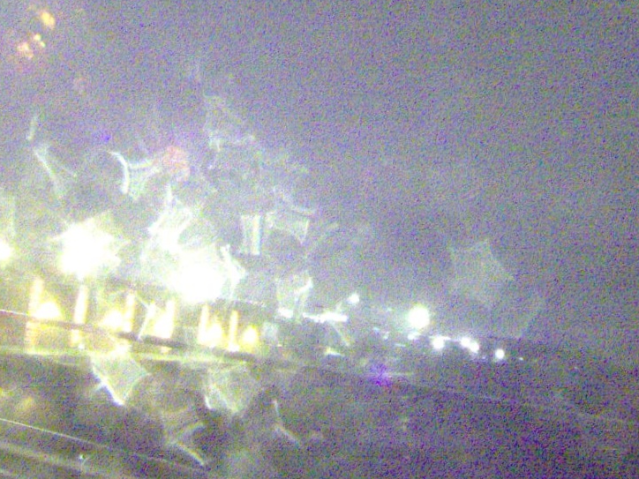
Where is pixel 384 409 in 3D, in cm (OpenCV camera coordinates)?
(40, 103, 545)

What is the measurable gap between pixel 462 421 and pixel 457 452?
180 mm

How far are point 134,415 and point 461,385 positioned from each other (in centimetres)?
232

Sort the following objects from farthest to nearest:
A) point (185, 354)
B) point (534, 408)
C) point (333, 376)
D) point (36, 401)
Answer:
1. point (36, 401)
2. point (185, 354)
3. point (333, 376)
4. point (534, 408)

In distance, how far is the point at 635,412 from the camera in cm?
491

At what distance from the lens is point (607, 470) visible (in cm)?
483

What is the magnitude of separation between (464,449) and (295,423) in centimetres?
109

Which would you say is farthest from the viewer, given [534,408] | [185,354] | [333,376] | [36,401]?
[36,401]

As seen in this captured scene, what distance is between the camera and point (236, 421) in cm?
586

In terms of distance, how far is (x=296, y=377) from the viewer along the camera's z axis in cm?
577

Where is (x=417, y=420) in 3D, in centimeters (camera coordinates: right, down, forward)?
(59, 107, 538)

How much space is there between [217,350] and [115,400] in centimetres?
95

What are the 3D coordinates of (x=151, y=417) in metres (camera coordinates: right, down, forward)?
(-1.21, 1.24, 6.12)

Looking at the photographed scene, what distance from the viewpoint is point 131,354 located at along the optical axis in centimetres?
638

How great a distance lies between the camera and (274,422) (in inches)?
226

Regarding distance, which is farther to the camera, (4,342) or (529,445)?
(4,342)

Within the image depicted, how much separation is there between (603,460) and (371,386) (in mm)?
1396

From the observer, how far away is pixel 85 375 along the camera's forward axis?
21.1 ft

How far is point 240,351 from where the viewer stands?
5.91m

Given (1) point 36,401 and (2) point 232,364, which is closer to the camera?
(2) point 232,364

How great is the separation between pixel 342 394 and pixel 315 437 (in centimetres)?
33

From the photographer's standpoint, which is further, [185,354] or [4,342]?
[4,342]

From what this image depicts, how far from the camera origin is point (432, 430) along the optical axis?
529 cm
